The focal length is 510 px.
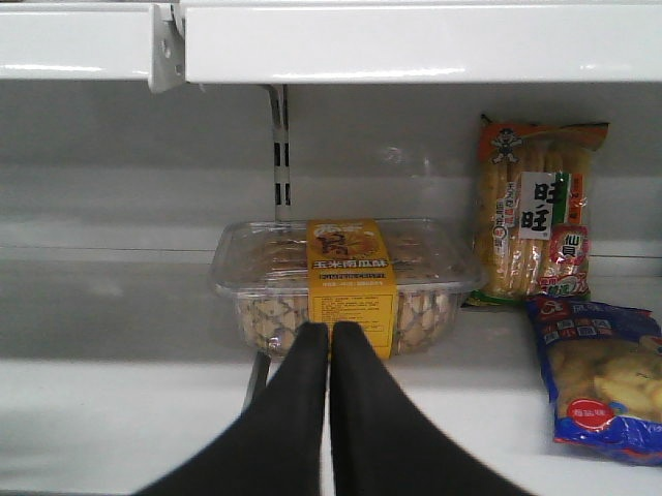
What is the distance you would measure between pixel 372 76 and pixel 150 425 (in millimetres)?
337

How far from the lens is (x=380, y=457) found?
67mm

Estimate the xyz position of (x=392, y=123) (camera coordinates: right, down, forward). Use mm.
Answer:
(71, -125, 585)

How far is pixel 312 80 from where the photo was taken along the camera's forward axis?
0.198 metres

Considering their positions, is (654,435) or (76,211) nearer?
(654,435)

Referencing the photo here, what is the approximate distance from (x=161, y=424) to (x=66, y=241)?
35.5cm

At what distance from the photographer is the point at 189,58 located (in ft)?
0.645

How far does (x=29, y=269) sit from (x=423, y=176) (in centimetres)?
50.1

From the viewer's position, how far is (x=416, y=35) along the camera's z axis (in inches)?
7.65

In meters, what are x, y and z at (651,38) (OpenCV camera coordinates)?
(0.120, -0.073, 0.192)

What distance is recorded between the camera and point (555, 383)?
0.411 m

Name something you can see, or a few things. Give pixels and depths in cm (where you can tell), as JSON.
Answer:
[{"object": "tall snack pack", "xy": [533, 216], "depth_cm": 54.5}, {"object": "blue bag", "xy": [599, 382], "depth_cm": 39.6}, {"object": "clear snack box", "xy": [348, 275]}]

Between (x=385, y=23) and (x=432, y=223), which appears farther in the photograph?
(x=432, y=223)

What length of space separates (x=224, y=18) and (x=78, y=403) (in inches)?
14.36

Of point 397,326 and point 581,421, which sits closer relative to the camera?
point 581,421

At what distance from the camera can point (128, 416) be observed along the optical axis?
414mm

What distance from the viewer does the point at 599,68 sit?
7.66 inches

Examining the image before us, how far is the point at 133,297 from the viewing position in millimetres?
587
